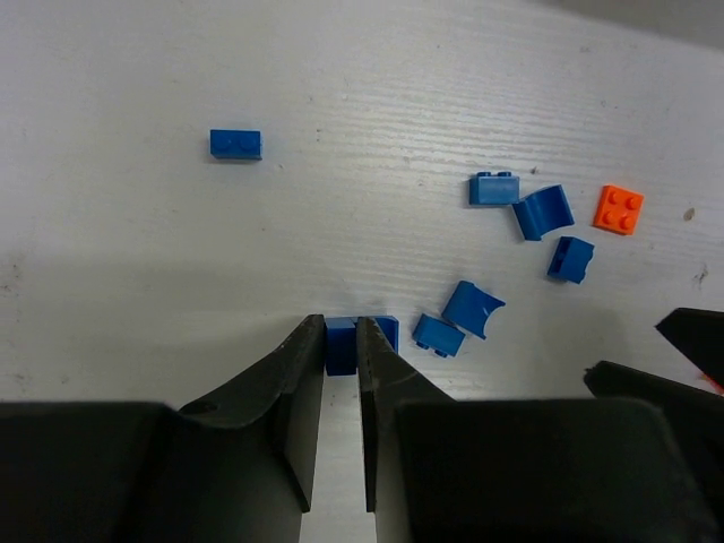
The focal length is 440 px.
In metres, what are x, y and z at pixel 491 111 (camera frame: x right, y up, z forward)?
(0.046, 0.061, 0.160)

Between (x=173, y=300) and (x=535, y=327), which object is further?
(x=535, y=327)

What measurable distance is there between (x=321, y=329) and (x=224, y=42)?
3.90 inches

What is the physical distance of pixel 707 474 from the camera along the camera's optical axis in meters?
0.12

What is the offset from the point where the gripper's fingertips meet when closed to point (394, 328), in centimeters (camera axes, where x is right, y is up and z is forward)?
(1.6, -0.2, 1.0)

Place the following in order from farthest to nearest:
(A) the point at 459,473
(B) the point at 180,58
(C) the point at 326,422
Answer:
1. (C) the point at 326,422
2. (B) the point at 180,58
3. (A) the point at 459,473

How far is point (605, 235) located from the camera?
173 millimetres

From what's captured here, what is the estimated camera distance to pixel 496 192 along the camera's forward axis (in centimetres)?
15.7

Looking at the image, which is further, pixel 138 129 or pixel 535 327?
pixel 535 327

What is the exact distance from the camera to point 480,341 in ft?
0.56

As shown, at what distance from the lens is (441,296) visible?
0.542ft

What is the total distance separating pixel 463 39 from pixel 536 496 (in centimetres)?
16.2

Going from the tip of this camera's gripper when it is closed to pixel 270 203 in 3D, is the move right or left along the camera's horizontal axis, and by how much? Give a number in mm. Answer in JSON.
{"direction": "left", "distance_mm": 26}

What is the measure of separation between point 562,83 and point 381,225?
87 millimetres

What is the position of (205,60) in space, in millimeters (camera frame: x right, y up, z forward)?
(-52, 71, 144)

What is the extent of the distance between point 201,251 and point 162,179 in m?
0.03

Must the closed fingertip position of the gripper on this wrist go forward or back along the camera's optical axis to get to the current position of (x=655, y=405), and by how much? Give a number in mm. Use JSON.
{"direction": "back", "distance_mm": 23}

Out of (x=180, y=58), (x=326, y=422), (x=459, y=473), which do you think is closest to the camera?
(x=459, y=473)

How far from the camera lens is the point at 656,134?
172mm

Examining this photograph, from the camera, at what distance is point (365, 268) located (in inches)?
6.28

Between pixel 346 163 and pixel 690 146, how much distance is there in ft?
0.45

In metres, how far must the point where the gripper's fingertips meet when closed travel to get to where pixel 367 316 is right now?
0.01

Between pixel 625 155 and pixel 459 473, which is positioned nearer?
pixel 459 473

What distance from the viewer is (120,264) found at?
14.7cm

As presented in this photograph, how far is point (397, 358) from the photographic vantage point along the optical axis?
0.10m

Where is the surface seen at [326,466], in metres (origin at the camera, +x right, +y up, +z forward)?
(-0.014, -0.071, 0.166)

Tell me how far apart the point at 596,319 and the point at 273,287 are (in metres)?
0.13
